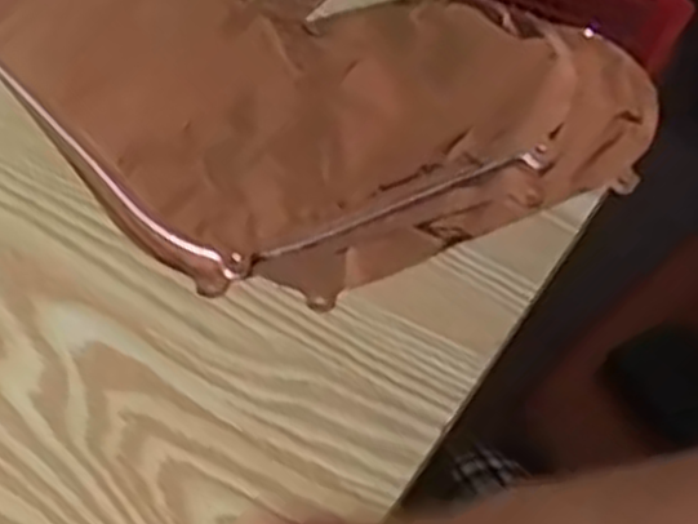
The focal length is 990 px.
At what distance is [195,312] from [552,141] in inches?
7.52

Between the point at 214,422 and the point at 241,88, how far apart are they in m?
0.180

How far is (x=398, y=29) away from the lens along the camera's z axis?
0.523 metres

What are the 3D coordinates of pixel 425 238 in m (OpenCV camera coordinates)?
(0.032, -0.010, 0.459)

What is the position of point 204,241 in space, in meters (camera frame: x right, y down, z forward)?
(-0.066, -0.009, 0.441)

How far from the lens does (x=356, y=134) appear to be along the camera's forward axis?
0.477 metres

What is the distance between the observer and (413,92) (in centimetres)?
49.8

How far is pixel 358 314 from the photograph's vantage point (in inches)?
16.91

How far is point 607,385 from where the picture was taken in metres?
0.835

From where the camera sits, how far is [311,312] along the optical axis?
42.9cm

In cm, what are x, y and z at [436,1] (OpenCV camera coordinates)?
(4.2, -13.5, 54.0)

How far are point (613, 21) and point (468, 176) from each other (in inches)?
23.64

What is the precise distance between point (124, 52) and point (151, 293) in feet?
0.479

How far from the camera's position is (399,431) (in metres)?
0.397

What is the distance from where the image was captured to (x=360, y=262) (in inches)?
17.55

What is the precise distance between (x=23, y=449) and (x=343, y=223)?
0.570 feet

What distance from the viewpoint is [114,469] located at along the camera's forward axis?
14.86 inches
